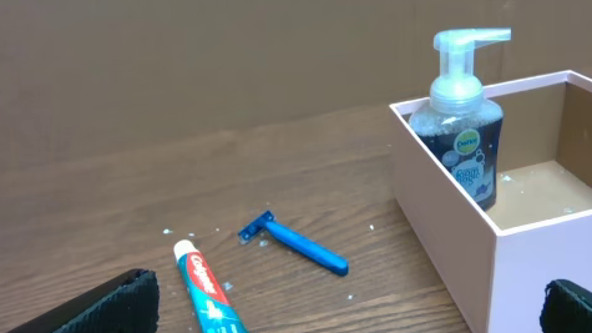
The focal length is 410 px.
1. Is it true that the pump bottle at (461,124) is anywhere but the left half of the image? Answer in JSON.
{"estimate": "yes"}
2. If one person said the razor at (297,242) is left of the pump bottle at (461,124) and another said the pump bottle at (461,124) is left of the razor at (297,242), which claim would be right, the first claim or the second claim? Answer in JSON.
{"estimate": "the first claim"}
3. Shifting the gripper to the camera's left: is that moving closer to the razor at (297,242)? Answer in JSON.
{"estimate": "yes"}
